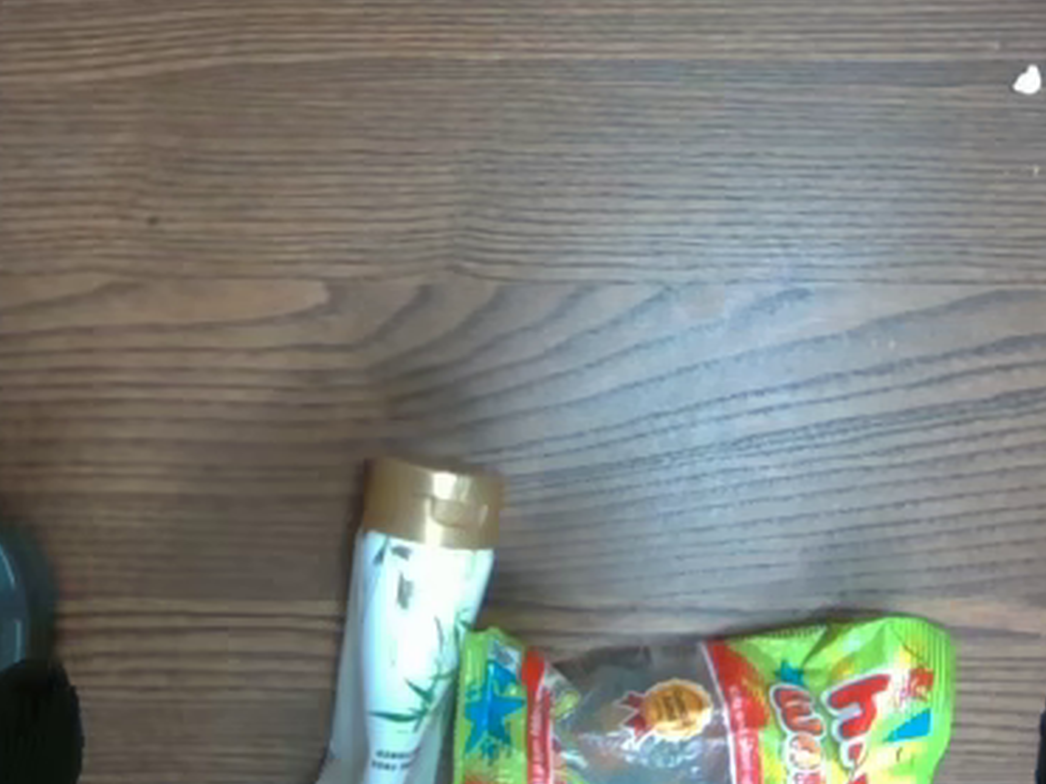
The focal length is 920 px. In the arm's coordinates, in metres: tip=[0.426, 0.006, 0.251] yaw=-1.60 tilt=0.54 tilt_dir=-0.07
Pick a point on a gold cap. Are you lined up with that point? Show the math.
Gold cap: at (435, 500)
Going straight down, the gripper lands at: (530, 532)
Gap right in the picture ≈ -0.031 m
Gap up in the picture ≈ 0.014 m
Picture right, in the arm's axes = (cos(yaw), sin(yaw)) = (cos(-1.60), sin(-1.60)) = (-0.029, -1.000)
Picture up, in the arm's axes = (-sin(yaw), cos(yaw)) = (1.000, -0.029)
Move = gap right * picture right + gap up * picture up = -0.031 * (-0.029, -1.000) + 0.014 * (1.000, -0.029) = (0.015, 0.031) m
Target = tip + move = (0.426, 0.006) + (0.015, 0.031) = (0.441, 0.037) m
Distance to move = sqrt(0.015^2 + 0.031^2) = 0.034 m
Lined up (within 0.02 m)? 0.034 >= 0.02, so no
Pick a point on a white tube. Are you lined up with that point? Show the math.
White tube: at (421, 565)
Going straight down, the gripper lands at: (530, 532)
Gap right in the picture ≈ -0.036 m
Gap up in the picture ≈ -0.007 m
Picture right, in the arm's axes = (cos(yaw), sin(yaw)) = (cos(-1.60), sin(-1.60)) = (-0.029, -1.000)
Picture up, in the arm's axes = (-sin(yaw), cos(yaw)) = (1.000, -0.029)
Move = gap right * picture right + gap up * picture up = -0.036 * (-0.029, -1.000) + (-0.007) * (1.000, -0.029) = (-0.006, 0.036) m
Target = tip + move = (0.426, 0.006) + (-0.006, 0.036) = (0.420, 0.042) m
Distance to move = sqrt((-0.006)^2 + 0.036^2) = 0.036 m
Lined up (within 0.02 m)? 0.036 >= 0.02, so no
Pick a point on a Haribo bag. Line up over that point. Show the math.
Haribo bag: at (686, 768)
Going straight down, the gripper lands at: (530, 532)
Gap right in the picture ≈ 0.053 m
Gap up in the picture ≈ -0.075 m
Picture right, in the arm's axes = (cos(yaw), sin(yaw)) = (cos(-1.60), sin(-1.60)) = (-0.029, -1.000)
Picture up, in the arm's axes = (-sin(yaw), cos(yaw)) = (1.000, -0.029)
Move = gap right * picture right + gap up * picture up = 0.053 * (-0.029, -1.000) + (-0.075) * (1.000, -0.029) = (-0.077, -0.051) m
Target = tip + move = (0.426, 0.006) + (-0.077, -0.051) = (0.349, -0.045) m
Distance to move = sqrt((-0.077)^2 + (-0.051)^2) = 0.092 m
Lined up before moving (within 0.02 m)? 0.092 >= 0.02, so no
